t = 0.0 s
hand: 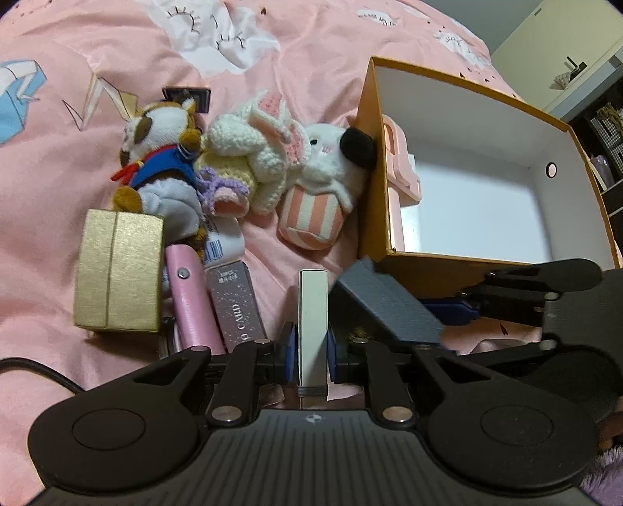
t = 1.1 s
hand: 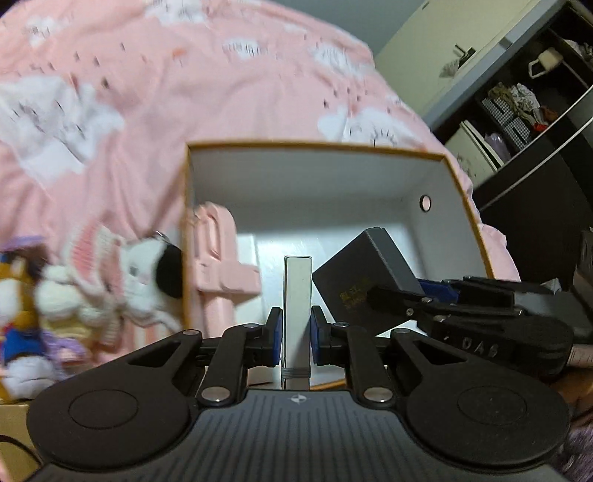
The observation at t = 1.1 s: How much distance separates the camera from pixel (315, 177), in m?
About 0.301 metres.

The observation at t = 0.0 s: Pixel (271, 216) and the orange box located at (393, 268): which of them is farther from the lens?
Pixel (271, 216).

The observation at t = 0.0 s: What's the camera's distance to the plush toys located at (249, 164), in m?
About 0.201 metres.

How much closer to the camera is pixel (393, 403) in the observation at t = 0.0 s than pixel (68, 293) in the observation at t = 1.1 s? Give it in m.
0.080 metres.

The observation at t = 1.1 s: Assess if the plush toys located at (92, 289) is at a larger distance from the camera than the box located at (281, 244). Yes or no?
No.

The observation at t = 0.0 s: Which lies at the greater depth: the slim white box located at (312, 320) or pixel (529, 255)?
Pixel (529, 255).

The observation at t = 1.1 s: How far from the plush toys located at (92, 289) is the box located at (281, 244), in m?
About 0.214 metres.

